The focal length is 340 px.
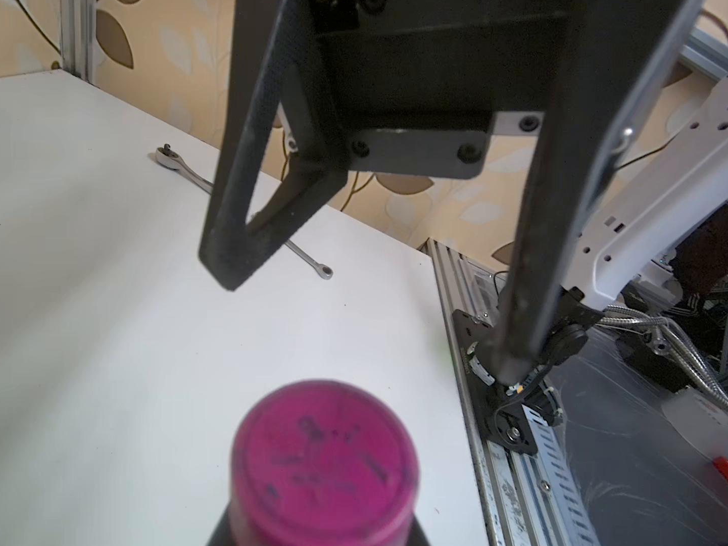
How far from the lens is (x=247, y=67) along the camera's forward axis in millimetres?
85

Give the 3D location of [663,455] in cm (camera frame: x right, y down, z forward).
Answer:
(41.3, 24.0, 53.0)

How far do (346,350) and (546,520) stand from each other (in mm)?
237

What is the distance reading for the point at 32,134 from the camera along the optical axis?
0.360 m

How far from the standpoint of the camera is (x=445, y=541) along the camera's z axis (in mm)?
277

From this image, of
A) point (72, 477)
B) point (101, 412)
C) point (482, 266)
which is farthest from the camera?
point (482, 266)

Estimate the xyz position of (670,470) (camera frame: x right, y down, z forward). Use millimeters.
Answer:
(405, 249, 509)

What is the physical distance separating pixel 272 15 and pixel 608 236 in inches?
15.16

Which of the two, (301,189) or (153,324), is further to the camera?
(153,324)

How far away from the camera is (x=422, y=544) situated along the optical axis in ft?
0.211

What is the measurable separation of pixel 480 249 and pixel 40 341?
27.62 inches

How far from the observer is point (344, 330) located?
38.7 cm

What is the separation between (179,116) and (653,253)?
0.707 meters

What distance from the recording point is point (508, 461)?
37.5 centimetres

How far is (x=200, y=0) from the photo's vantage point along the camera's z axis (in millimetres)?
515

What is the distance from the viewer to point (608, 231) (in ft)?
1.213

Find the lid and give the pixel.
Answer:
(324, 463)

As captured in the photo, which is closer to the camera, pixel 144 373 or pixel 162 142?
pixel 144 373
